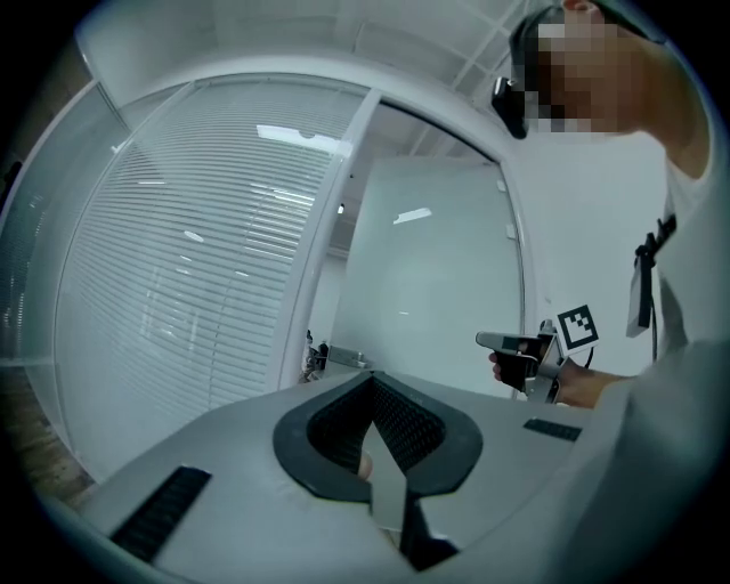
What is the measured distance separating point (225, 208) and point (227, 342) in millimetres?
356

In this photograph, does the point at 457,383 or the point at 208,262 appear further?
the point at 457,383

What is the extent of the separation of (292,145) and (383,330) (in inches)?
28.95

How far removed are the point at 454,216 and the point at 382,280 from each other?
0.435 m

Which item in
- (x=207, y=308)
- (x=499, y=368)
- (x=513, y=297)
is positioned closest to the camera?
(x=499, y=368)

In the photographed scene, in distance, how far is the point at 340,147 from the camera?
0.474 metres

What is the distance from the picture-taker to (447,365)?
1.716 feet

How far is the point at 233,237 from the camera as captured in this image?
36.7cm

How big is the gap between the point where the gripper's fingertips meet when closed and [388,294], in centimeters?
59.2

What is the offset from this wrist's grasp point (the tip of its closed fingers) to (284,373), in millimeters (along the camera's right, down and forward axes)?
(-194, 142, 241)

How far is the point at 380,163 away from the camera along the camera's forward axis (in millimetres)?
992

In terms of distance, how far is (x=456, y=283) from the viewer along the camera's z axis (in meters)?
0.606

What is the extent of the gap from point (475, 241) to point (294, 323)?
721 millimetres

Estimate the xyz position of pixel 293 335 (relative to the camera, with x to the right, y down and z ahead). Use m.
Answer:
(-0.162, 0.107, 0.365)

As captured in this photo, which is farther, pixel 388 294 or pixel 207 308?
pixel 388 294

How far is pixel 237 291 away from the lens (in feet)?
1.166

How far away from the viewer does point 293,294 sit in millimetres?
376

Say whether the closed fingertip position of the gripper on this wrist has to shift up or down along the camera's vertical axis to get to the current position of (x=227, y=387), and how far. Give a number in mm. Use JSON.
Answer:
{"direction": "down", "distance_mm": 187}

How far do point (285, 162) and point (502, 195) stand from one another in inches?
41.90

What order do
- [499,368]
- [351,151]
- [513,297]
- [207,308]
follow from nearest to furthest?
[499,368]
[207,308]
[351,151]
[513,297]

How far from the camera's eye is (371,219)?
0.856m

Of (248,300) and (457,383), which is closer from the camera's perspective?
(248,300)

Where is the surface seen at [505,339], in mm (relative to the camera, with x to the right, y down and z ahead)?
(215, 78, 216)

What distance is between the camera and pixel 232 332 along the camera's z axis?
0.340m

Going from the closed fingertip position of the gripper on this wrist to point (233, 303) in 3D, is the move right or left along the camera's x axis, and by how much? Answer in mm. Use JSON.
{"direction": "left", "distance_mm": 322}

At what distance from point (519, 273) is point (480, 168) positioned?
61.3 centimetres

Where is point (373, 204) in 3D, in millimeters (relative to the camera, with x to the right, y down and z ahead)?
(44, -460, 883)
